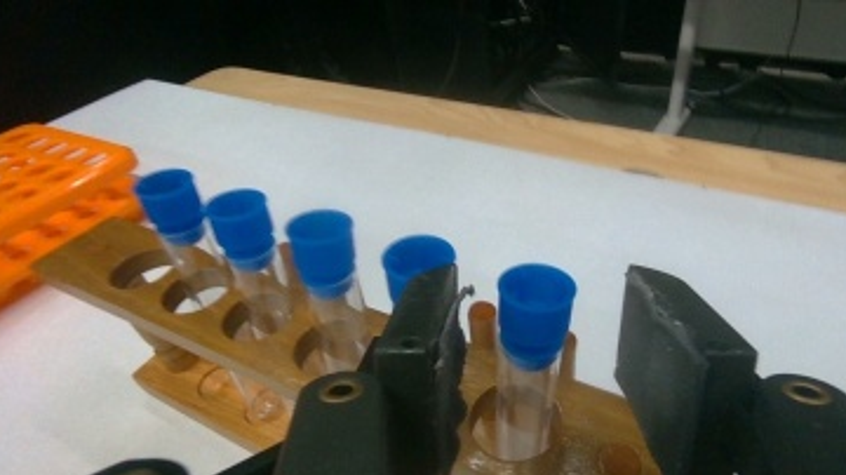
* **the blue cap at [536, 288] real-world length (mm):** 23
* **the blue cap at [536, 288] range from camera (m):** 0.105
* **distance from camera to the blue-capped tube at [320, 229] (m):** 0.131
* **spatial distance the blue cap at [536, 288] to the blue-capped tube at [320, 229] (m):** 0.061
